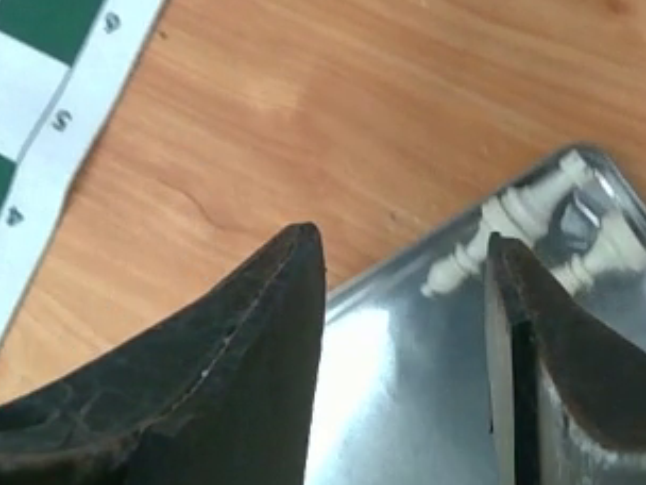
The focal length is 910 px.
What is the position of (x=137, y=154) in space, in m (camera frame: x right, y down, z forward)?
(-0.062, -0.031, 0.317)

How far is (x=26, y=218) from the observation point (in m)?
0.325

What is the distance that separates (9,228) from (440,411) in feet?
0.519

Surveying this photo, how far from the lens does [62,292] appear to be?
0.324m

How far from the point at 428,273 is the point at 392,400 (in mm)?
42

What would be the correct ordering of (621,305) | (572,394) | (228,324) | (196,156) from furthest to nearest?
1. (196,156)
2. (621,305)
3. (228,324)
4. (572,394)

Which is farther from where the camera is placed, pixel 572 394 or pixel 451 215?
pixel 451 215

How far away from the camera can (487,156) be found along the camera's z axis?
0.289m

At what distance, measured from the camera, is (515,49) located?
0.286 metres

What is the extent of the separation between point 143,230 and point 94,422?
9.48 inches

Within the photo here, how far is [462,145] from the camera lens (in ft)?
0.953

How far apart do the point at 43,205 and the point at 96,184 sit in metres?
0.020

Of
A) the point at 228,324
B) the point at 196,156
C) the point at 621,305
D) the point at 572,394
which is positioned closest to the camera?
the point at 572,394

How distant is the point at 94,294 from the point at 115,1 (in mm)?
100

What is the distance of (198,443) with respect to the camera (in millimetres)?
81

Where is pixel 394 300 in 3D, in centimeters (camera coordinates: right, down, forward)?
(2.4, 1.8, 29.5)

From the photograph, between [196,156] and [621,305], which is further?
[196,156]

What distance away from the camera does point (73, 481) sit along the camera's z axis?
0.056 m

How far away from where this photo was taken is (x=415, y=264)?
29.3 centimetres

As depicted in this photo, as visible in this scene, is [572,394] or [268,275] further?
[268,275]

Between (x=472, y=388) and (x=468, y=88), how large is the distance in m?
0.095

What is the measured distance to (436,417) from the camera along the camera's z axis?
0.960ft

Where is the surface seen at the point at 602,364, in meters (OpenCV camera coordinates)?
(0.027, 0.012, 0.088)
